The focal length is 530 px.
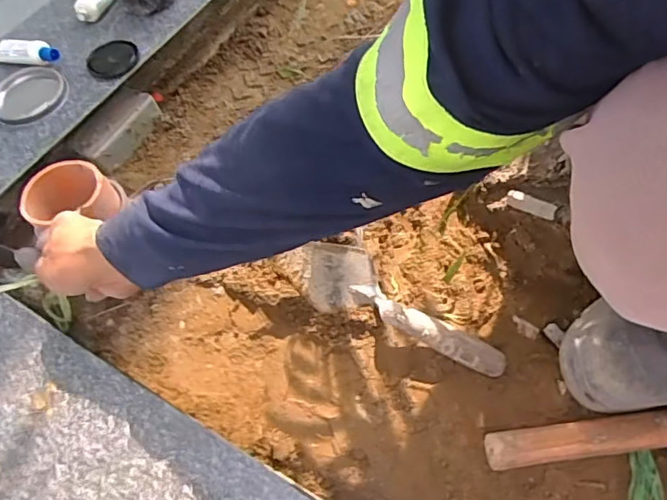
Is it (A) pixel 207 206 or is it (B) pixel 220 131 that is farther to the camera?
(B) pixel 220 131

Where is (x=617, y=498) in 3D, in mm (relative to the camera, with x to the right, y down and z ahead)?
(249, 218, 452)

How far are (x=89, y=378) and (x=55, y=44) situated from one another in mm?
485

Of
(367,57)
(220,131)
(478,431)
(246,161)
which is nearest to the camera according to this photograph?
(367,57)

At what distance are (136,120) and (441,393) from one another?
52.2cm

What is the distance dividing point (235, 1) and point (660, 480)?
0.876 m

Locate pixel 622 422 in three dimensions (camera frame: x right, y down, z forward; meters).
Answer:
(0.258, 0.154, 0.460)

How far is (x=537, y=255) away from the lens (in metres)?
0.539

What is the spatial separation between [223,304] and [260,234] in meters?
0.272

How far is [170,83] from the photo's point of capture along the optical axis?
2.661 feet

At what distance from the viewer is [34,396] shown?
1.583 ft

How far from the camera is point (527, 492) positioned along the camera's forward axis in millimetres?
467

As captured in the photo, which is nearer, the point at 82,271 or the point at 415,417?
the point at 82,271

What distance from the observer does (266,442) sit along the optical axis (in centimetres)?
52.7

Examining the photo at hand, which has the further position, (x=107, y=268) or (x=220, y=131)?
(x=220, y=131)

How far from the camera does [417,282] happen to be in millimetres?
583

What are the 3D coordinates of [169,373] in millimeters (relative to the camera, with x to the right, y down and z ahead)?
(-173, 131, 578)

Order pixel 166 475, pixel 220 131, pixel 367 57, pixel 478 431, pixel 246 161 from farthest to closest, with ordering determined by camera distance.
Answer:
1. pixel 220 131
2. pixel 478 431
3. pixel 166 475
4. pixel 246 161
5. pixel 367 57

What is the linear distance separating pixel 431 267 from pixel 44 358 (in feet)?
1.262

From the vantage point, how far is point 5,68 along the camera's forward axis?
2.393ft

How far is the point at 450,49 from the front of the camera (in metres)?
0.206

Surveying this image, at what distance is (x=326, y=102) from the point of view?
11.38 inches

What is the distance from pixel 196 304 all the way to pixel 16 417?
0.653ft
